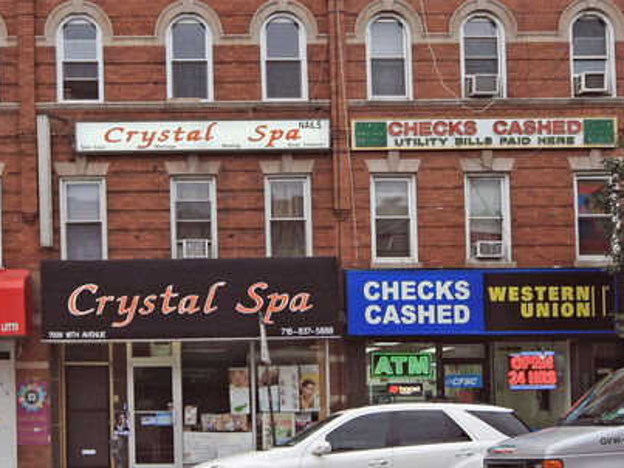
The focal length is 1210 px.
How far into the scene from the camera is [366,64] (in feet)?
71.5

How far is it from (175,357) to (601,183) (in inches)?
323

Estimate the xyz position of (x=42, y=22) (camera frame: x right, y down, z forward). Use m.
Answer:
(-4.79, -3.76, 21.17)

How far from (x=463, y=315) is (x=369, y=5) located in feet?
19.0

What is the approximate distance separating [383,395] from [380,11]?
6.89 metres

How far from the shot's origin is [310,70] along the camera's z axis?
21.7 metres

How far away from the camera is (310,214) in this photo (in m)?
21.5

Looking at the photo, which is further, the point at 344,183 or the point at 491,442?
the point at 344,183

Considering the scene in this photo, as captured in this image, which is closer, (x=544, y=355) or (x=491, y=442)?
(x=491, y=442)

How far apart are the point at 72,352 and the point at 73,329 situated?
1068mm

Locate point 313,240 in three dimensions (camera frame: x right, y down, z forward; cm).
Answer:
(2, 12, 2149)

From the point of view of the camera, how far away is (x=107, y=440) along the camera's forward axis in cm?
2117

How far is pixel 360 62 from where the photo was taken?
2178 centimetres

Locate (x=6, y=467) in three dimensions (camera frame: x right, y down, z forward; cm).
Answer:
(-521, 399, 2056)

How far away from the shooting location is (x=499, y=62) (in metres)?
22.2

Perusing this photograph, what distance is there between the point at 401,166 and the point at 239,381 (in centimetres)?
477

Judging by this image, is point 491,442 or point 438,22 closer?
point 491,442

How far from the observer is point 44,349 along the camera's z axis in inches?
811

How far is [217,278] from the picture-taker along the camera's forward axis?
20568 millimetres

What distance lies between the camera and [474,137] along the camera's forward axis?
21.8m

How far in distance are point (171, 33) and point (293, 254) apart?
14.8 ft
